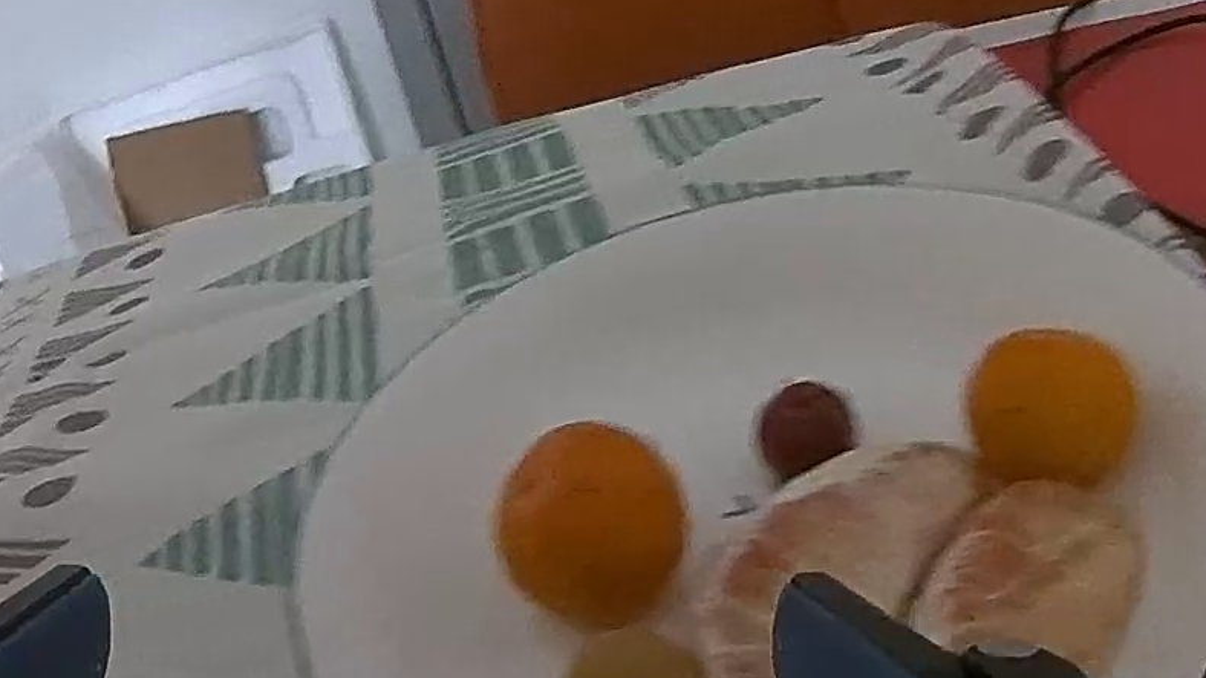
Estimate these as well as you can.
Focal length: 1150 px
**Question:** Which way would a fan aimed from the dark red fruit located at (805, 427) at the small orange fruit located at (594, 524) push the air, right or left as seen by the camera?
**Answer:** Left.

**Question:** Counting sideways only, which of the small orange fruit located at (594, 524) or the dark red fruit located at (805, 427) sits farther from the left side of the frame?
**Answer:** The dark red fruit.

